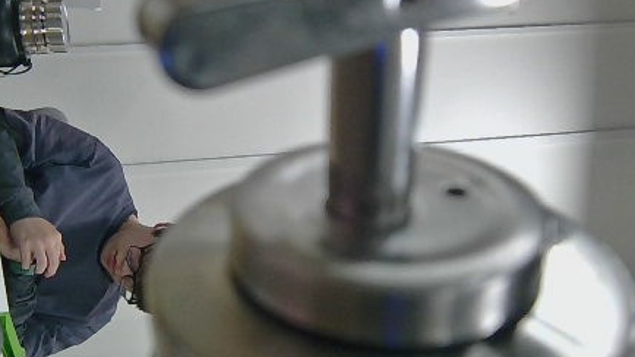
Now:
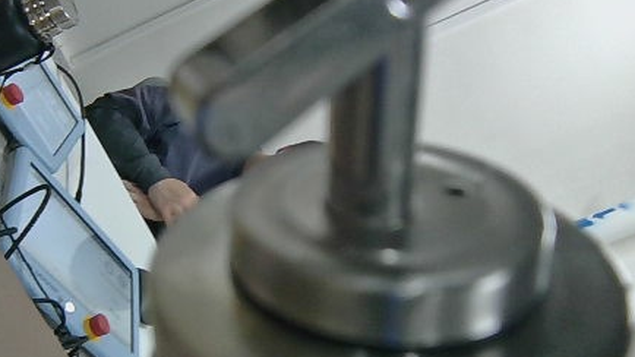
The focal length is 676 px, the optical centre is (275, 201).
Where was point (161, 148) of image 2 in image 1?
[40, 184]
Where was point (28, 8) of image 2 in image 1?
[25, 16]
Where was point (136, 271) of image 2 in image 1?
out of view
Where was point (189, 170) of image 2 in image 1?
[62, 215]
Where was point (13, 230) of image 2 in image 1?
out of view
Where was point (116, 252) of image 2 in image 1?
out of view
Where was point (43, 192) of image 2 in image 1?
out of view
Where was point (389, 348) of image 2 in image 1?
moved
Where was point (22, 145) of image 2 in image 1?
out of view
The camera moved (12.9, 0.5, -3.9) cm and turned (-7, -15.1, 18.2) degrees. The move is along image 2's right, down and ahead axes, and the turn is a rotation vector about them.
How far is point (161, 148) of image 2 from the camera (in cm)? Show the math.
In image 1: (40, 184)
Lens distortion: small
Corrected for the turn = (40, 184) rotated by (7, 15.1, -18.2) degrees = (217, 148)
Parallax in x = 217 - 161 = 56 px
Pixels from centre = 217 - 275 = -58 px
Depth = (focal length * move right - pixels from centre * move ahead) / parallax = (676 * 12.9 - (-58) * (-3.9)) / 56 = (8720.4 - 226.2) / 56 = 8494.2 / 56 = 151.7 cm
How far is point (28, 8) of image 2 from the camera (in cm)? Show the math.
In image 1: (25, 16)
Lens distortion: small
Corrected for the turn = (25, 16) rotated by (7, 15.1, -18.2) degrees = (151, -1)
Parallax in x = 151 - 28 = 123 px
Pixels from centre = 151 - 275 = -124 px
Depth = (focal length * move right - pixels from centre * move ahead) / parallax = (676 * 12.9 - (-124) * (-3.9)) / 123 = (8720.4 - 483.6) / 123 = 8236.8 / 123 = 67.0 cm
